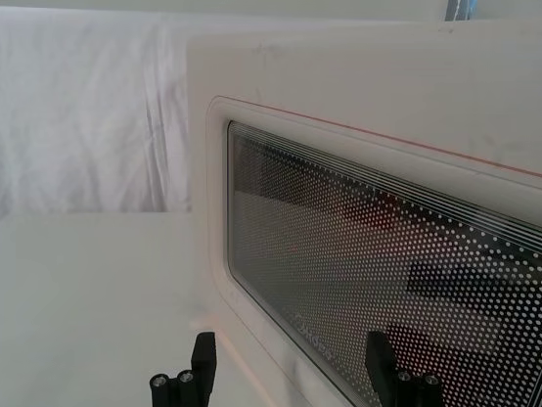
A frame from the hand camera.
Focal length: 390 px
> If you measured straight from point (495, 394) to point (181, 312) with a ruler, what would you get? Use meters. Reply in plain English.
The Euclidean distance from point (495, 394) to point (181, 312) measures 0.304 metres.
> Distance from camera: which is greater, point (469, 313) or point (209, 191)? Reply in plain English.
Comparing how far point (469, 313) and point (209, 191) are from the camera, the farther is point (209, 191).
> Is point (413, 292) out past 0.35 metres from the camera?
no
